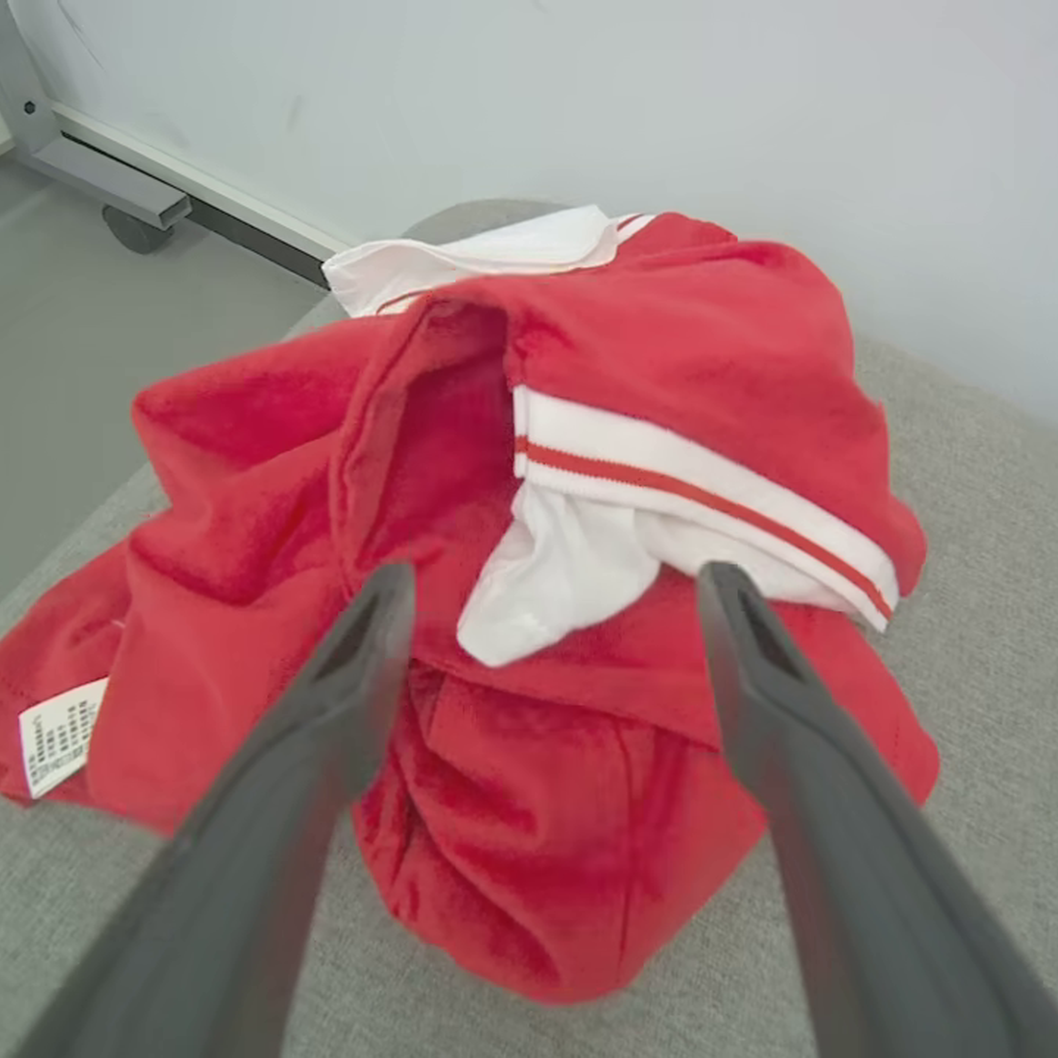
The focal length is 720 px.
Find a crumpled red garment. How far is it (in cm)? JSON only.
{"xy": [669, 354], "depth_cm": 15.3}
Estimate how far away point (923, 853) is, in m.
0.062
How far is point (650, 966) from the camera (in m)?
0.181
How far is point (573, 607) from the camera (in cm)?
14.9
